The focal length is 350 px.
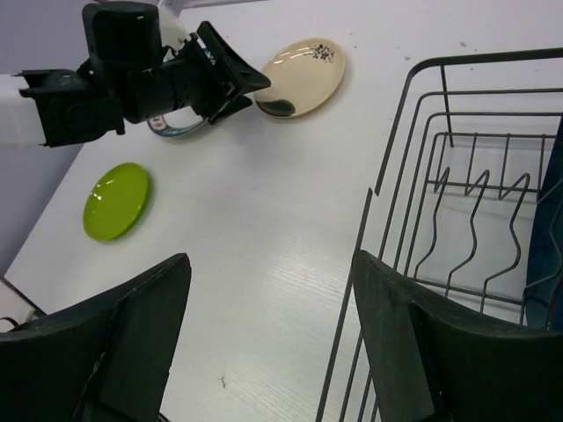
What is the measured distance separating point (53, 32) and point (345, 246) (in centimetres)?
71.4

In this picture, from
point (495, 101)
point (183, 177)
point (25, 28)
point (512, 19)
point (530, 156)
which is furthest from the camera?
point (25, 28)

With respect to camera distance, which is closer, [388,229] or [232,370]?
[388,229]

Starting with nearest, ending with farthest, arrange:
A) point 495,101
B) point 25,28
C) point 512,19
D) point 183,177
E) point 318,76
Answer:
1. point 495,101
2. point 512,19
3. point 318,76
4. point 183,177
5. point 25,28

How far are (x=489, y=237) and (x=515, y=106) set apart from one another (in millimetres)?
160

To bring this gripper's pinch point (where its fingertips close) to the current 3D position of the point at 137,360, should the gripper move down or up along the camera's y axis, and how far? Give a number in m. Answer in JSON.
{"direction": "down", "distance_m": 0.022}

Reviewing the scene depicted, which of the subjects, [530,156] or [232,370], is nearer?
[530,156]

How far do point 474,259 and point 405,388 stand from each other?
30.2 cm

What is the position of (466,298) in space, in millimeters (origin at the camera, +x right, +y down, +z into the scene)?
(177, 82, 332)

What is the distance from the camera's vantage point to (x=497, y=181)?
1.191 ft

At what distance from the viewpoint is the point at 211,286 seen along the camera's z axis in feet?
1.531

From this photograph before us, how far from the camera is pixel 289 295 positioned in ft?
1.356

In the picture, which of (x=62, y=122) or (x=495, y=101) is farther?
(x=495, y=101)

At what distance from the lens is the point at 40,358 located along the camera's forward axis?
5.7 centimetres

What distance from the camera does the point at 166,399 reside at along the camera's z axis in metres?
0.429

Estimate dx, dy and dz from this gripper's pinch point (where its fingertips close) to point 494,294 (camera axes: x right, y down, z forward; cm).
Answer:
(20.4, 5.8, 17.4)

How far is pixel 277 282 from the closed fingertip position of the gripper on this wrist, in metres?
0.286

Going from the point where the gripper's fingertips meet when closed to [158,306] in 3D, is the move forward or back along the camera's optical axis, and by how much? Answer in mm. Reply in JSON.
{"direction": "back", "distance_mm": 39}

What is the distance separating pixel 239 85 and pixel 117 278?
356 mm

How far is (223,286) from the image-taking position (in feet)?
1.506

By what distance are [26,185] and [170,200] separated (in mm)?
372

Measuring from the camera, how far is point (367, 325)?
12.6 centimetres

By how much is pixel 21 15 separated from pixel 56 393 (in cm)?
82.6

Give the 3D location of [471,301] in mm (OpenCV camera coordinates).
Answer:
(180, 85, 330)

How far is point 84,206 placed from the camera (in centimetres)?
63.0

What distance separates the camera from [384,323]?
105 mm

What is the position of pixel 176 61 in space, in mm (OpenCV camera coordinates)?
(-122, -174, 395)
